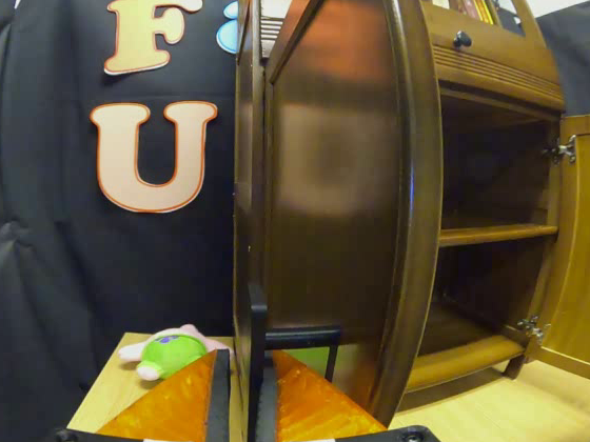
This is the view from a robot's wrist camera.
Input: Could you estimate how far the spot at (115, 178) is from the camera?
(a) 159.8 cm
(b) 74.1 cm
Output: (b)
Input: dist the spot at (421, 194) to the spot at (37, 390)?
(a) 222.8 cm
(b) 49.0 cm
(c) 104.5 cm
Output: (c)
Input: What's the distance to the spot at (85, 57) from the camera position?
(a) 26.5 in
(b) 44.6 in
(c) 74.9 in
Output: (a)
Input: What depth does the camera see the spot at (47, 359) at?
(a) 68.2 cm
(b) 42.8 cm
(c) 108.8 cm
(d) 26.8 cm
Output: (a)
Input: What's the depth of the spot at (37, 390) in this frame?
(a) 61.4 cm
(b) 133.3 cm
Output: (a)
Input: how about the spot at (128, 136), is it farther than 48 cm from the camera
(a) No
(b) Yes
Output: (b)
